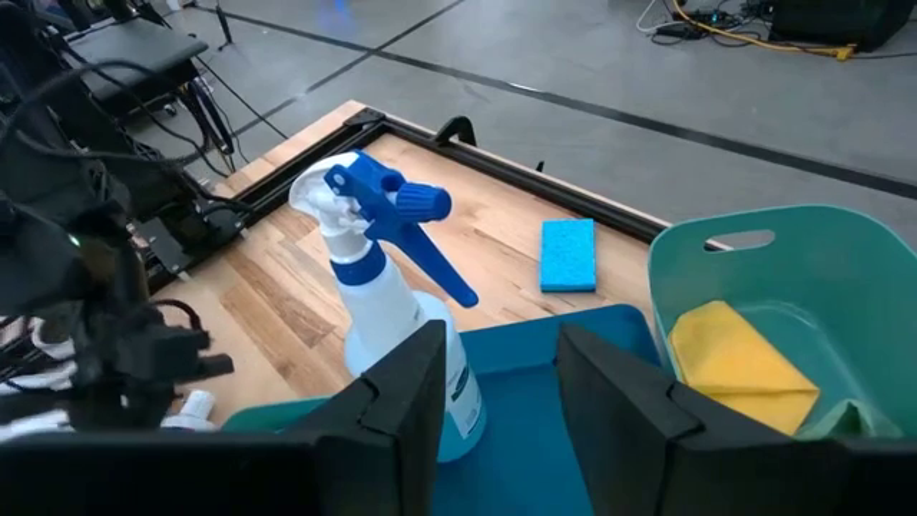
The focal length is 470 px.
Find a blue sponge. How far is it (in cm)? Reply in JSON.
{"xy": [568, 235], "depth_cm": 57.6}
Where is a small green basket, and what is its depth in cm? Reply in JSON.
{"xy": [820, 285], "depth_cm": 42.8}
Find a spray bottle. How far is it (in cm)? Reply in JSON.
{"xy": [370, 208], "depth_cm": 21.9}
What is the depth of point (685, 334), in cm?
45.3
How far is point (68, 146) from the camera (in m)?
0.409
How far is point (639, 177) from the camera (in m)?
1.941
